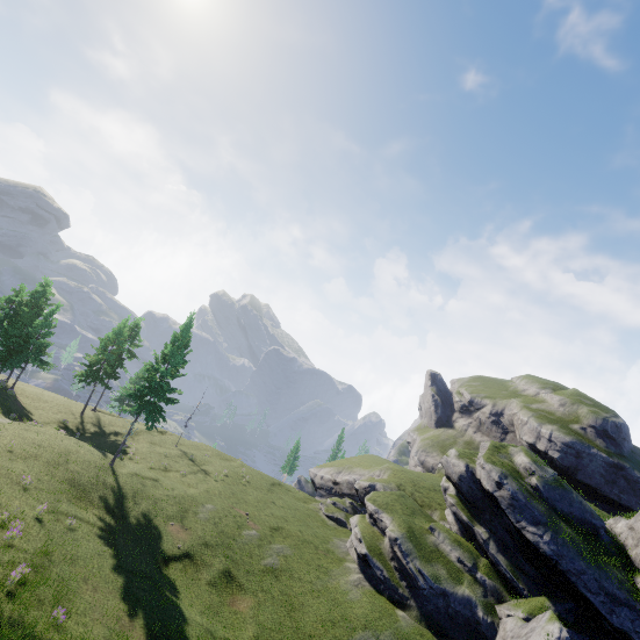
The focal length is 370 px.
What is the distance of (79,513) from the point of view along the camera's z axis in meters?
26.4

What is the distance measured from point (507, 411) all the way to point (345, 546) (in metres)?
38.2

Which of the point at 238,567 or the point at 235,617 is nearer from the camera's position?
the point at 235,617

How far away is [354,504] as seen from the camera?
155ft

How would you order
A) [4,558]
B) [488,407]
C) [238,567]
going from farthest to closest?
[488,407]
[238,567]
[4,558]

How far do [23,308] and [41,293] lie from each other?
3.53 meters

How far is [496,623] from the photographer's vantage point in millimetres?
28581

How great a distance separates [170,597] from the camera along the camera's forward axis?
75.0 ft

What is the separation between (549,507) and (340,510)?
2349 centimetres

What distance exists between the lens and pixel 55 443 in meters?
32.6

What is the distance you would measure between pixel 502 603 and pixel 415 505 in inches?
439

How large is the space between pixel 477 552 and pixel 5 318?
6133 centimetres

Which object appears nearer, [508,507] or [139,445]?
[508,507]

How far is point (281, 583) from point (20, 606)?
61.0 ft

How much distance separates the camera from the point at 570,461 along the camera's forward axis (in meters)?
49.5

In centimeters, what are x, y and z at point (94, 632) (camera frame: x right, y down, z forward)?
(-1062, 1479, 1852)

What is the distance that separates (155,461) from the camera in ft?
140

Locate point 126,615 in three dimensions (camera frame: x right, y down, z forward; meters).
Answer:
(-10.29, 15.73, 20.78)

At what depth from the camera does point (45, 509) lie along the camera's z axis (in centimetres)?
2425

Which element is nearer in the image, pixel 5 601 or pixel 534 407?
pixel 5 601

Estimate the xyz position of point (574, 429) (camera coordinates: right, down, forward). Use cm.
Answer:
(3689, 1580, 5349)

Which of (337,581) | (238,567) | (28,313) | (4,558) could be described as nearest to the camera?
(4,558)

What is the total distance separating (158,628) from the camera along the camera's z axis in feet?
69.1
